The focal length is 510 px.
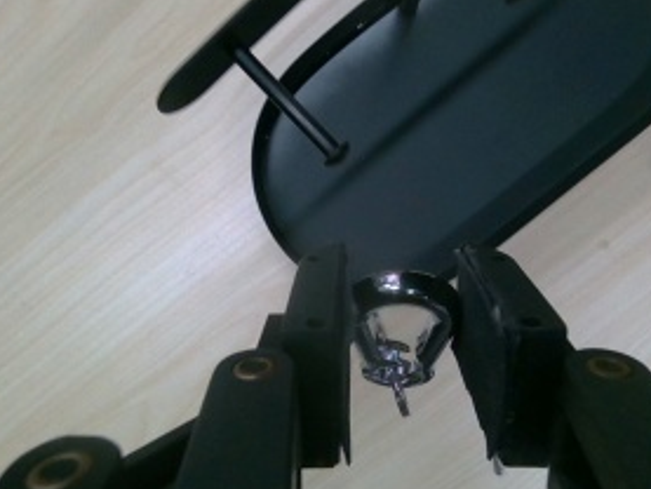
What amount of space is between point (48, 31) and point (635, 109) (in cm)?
36.2

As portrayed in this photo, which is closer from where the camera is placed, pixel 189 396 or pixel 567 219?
pixel 567 219

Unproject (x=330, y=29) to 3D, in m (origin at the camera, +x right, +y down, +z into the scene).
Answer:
(0.003, -0.127, 0.304)

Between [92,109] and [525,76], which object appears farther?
[92,109]

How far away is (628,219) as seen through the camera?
0.31 meters

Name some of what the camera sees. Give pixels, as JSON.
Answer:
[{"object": "silver key ring", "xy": [400, 313]}]

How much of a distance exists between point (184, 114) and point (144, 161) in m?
0.04

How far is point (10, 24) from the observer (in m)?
0.32

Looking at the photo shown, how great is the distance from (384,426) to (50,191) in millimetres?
258

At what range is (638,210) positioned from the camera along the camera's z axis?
0.30 meters

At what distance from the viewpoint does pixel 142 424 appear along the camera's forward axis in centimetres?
33.5

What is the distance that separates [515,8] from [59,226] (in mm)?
310

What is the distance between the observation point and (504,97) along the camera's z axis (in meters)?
0.30

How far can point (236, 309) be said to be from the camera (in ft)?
1.07

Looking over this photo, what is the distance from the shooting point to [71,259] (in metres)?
0.33

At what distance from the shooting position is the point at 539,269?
311 mm

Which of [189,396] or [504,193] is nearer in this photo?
[504,193]

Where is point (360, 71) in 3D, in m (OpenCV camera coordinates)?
(0.022, -0.104, 0.309)
